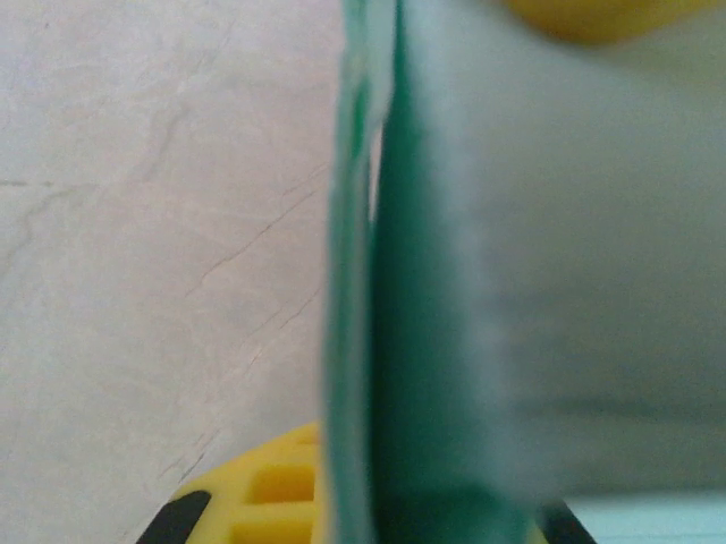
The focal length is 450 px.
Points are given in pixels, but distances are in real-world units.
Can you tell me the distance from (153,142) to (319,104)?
74 millimetres

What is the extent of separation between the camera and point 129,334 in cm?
14.1

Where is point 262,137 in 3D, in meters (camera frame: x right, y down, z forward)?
(-0.040, -0.057, 0.187)

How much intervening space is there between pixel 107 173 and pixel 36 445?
0.308 feet

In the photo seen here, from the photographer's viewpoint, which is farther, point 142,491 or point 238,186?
point 238,186

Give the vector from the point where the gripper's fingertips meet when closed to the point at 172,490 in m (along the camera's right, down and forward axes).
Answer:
(-0.053, 0.026, 0.033)

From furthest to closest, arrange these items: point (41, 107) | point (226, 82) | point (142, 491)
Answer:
point (226, 82)
point (41, 107)
point (142, 491)

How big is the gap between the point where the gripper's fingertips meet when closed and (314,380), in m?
0.057

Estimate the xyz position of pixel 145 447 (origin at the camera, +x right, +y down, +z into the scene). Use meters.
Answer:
(-0.061, 0.050, 0.128)

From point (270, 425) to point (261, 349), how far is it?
2.5 cm

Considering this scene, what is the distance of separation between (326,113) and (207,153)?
5.8 cm

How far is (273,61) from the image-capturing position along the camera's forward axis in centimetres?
20.8

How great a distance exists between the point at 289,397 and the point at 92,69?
0.512 feet

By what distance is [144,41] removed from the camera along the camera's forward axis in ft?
0.639

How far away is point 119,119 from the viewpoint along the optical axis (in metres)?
0.174

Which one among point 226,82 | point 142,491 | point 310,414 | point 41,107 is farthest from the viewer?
point 226,82

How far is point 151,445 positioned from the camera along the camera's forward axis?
129 millimetres

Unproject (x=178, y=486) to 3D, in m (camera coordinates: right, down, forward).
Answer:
(-0.051, 0.061, 0.126)

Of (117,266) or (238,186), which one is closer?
(117,266)

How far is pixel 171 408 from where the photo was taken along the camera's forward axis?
134 mm

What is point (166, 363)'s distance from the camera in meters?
0.140

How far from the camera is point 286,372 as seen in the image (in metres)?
0.147

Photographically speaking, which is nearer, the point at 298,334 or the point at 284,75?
the point at 298,334

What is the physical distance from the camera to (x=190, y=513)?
57mm

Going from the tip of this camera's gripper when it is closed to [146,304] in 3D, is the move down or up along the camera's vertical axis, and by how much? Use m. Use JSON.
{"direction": "up", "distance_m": 0.025}

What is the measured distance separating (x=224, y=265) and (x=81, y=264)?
0.046 meters
